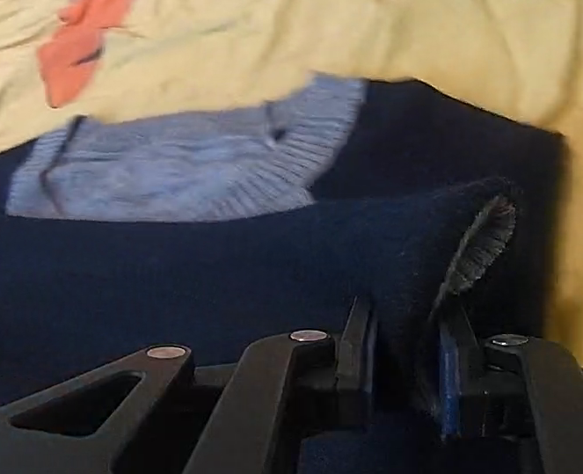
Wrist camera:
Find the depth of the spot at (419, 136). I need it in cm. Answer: roughly 24.9 cm
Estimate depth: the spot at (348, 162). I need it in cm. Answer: roughly 25.9 cm
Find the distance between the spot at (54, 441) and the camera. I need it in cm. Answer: roughly 7.0 cm
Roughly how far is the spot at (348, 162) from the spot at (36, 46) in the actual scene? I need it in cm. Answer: roughly 32.5 cm
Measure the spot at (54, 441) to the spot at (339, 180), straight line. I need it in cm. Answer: roughly 19.6 cm
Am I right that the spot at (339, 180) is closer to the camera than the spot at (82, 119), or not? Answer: yes
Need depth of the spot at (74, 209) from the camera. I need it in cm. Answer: roughly 32.6 cm
